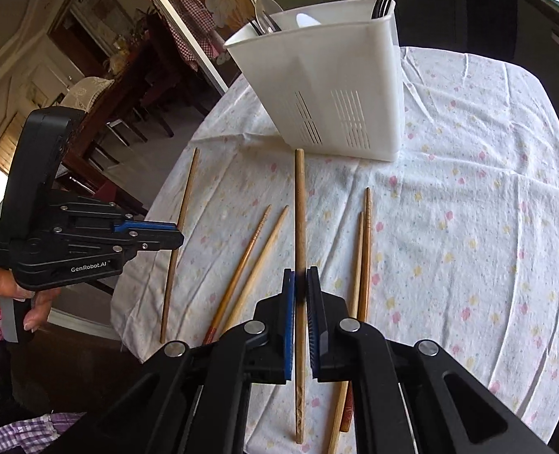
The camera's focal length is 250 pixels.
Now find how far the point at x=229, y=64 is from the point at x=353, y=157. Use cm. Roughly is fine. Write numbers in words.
one hundred twenty centimetres
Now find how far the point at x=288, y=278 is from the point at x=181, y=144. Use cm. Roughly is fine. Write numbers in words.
two hundred two centimetres
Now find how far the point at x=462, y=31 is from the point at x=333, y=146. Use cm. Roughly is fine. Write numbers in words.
one hundred sixty-six centimetres
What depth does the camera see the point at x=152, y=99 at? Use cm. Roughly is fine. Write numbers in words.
one hundred fifty-nine centimetres
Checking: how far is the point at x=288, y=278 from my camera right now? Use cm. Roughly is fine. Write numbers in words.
eleven centimetres
